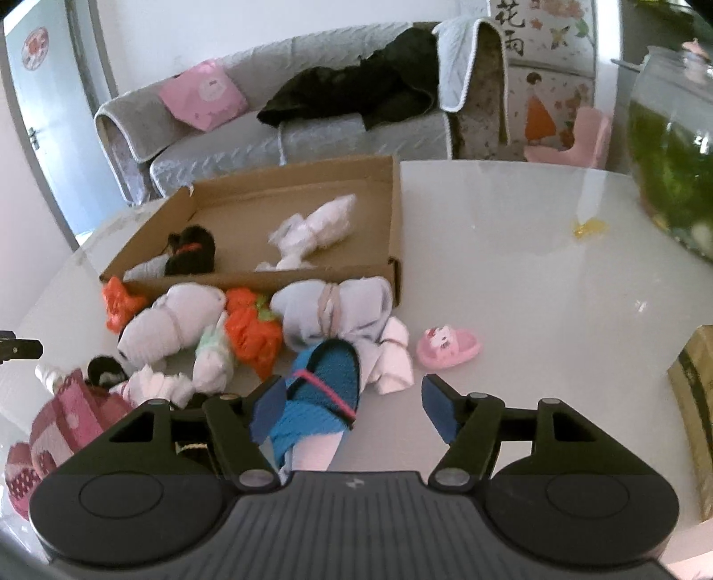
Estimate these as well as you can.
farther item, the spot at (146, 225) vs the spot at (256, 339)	the spot at (146, 225)
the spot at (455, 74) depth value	0.819 m
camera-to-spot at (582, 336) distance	0.220 m
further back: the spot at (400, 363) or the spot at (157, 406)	the spot at (400, 363)
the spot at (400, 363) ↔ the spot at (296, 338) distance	0.073 m
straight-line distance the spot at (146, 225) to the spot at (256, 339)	0.283 m
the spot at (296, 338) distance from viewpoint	0.225 m
